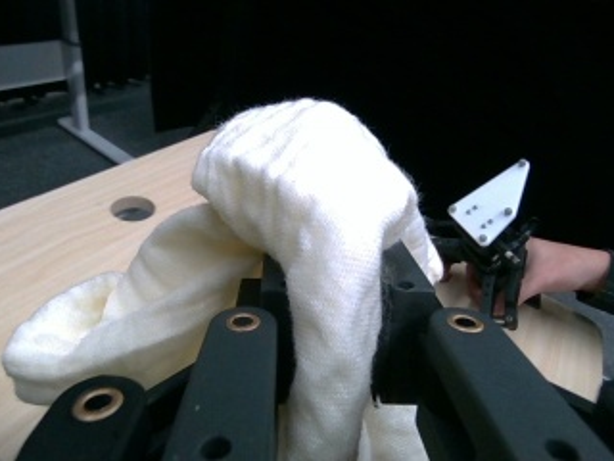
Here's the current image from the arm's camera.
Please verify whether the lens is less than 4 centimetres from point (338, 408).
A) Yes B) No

B

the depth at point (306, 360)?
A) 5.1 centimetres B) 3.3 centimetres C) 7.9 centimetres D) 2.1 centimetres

C

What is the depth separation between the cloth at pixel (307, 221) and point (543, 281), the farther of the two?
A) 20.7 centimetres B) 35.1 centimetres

B

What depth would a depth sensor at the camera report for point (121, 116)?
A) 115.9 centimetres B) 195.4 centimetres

B

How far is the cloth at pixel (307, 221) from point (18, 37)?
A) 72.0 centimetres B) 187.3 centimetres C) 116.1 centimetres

B

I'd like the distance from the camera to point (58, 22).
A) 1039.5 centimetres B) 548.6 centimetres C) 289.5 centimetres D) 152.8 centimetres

D

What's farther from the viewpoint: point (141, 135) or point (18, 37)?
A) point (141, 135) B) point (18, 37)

A

